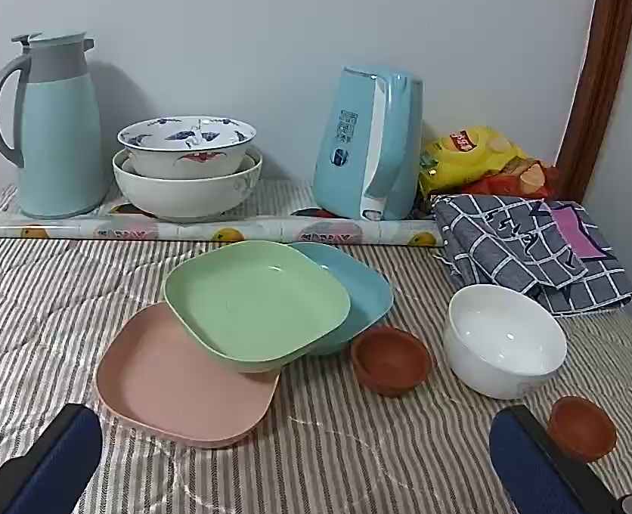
Between pixel (89, 338) and pixel (271, 135), the more distant from the lens is pixel (271, 135).
The distance from the camera to pixel (162, 201) is 516 mm.
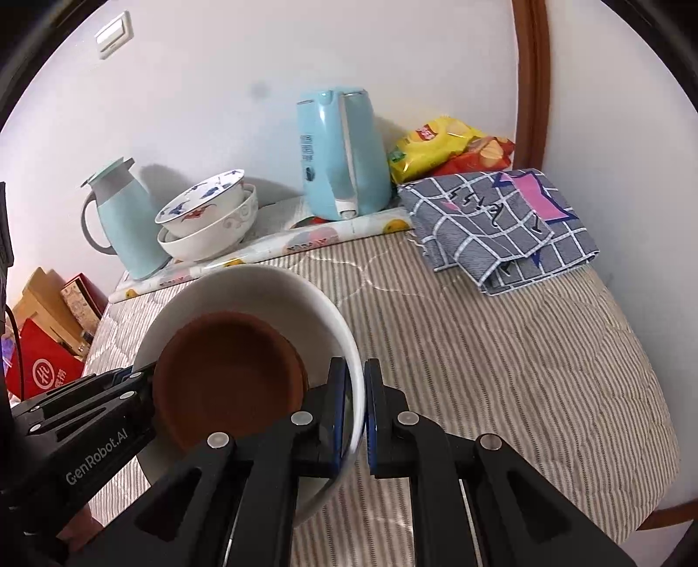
Between pixel (371, 484) and pixel (412, 236), the more distant from the lens is pixel (412, 236).
The distance from the camera to pixel (506, 351) is 244 mm.
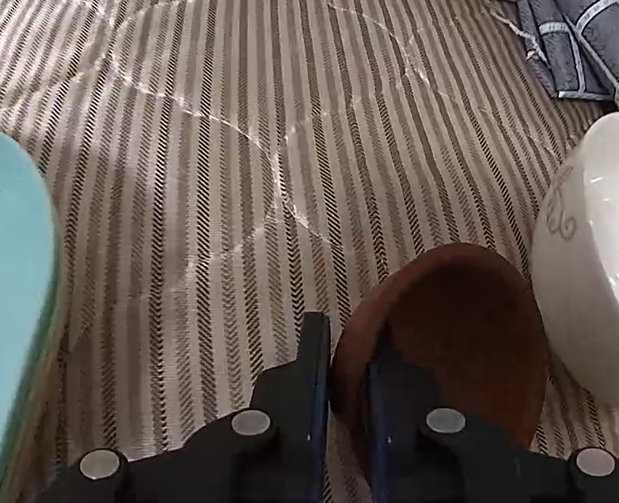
Between pixel (107, 93) and pixel (387, 24), the more distant from the lens is pixel (387, 24).
The distance from the camera to pixel (446, 59) is 240 mm.
